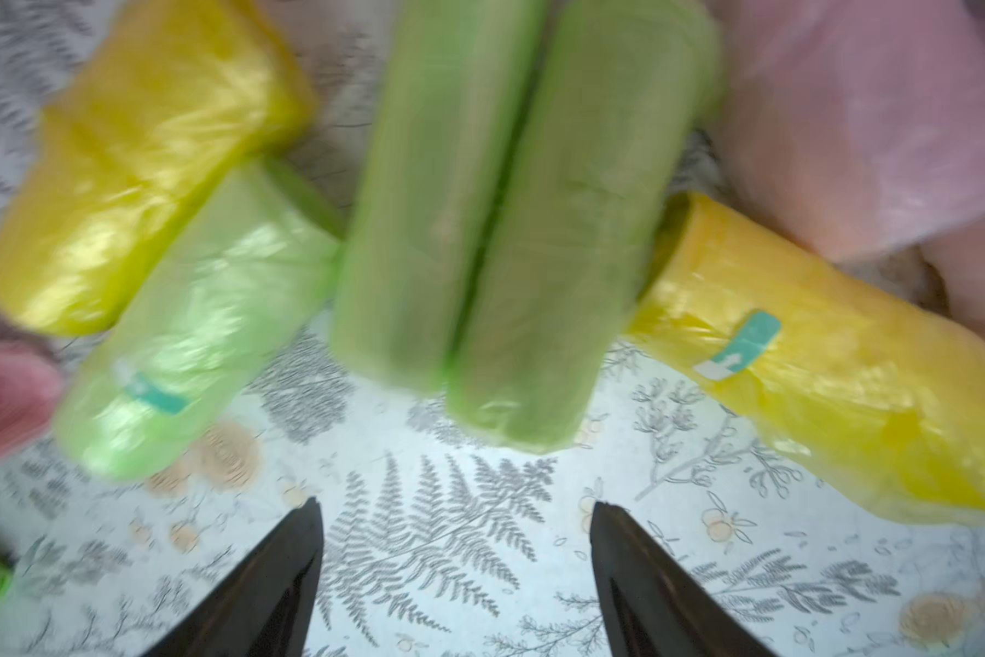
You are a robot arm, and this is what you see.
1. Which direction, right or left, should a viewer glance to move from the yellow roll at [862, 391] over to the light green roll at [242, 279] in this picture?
left
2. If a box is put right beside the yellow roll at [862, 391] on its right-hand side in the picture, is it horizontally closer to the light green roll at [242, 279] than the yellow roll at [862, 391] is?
no
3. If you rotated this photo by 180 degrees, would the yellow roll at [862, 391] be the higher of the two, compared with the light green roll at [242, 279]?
yes
